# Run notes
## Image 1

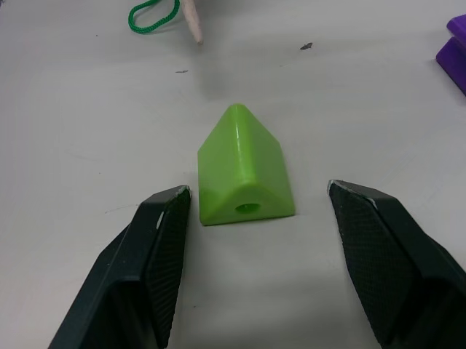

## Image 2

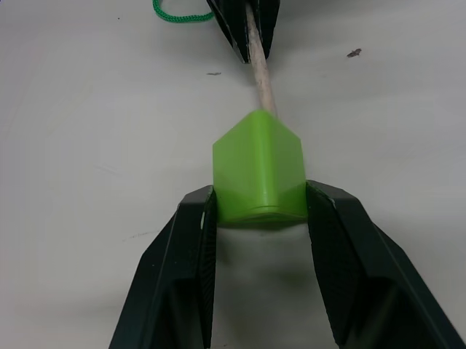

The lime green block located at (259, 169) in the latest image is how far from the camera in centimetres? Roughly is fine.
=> It's 8 centimetres away.
